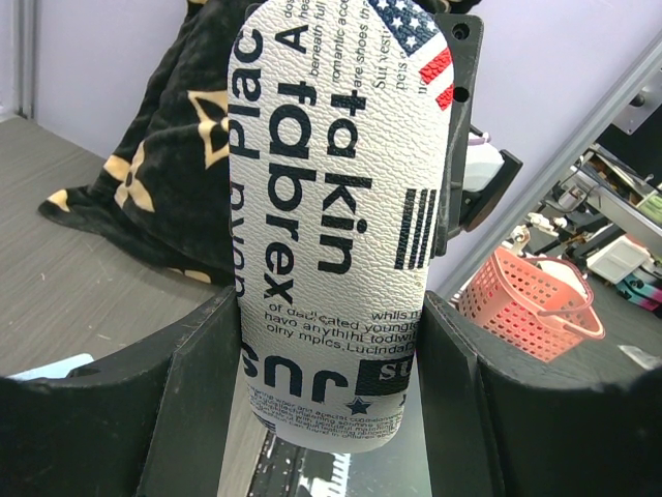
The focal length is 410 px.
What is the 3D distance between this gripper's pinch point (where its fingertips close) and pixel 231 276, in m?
0.592

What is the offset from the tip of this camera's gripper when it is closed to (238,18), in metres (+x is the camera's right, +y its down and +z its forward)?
(-0.122, -0.328, 0.389)

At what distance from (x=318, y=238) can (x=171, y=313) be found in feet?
1.974

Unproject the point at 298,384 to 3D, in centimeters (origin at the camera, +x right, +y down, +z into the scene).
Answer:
(-1.1, 4.6, 14.0)

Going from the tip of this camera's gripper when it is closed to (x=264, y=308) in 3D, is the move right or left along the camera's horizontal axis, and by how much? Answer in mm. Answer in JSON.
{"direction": "left", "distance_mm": 19}

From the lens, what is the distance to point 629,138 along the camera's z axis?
82.2 cm

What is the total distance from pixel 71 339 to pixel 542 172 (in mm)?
827

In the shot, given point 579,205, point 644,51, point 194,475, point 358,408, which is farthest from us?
point 579,205

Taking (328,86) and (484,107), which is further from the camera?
(484,107)

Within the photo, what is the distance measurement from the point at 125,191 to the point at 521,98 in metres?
0.692

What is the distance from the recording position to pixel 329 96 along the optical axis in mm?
102

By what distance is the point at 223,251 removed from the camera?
2.147ft

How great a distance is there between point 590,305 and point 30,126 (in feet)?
4.272

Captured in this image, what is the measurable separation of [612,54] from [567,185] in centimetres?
44.2

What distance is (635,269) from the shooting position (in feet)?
14.312

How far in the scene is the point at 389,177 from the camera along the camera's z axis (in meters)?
0.107

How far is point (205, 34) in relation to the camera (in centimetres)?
57.3

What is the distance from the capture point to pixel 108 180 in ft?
2.276

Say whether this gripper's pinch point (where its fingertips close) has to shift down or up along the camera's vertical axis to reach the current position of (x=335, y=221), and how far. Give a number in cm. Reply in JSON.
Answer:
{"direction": "up", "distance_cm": 2.5}

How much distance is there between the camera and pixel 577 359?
9.501ft

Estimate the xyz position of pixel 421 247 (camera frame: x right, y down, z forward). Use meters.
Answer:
(0.026, -0.001, 0.115)

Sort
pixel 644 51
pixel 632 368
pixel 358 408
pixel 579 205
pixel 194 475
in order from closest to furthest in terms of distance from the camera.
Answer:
pixel 194 475
pixel 358 408
pixel 644 51
pixel 579 205
pixel 632 368

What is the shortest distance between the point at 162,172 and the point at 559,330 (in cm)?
86.7

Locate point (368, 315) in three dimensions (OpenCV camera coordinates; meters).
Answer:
(0.011, 0.020, 0.123)

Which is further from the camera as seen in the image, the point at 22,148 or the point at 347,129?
the point at 22,148

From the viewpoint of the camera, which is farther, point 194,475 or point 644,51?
point 644,51

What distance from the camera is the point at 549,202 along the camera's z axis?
1.060 m
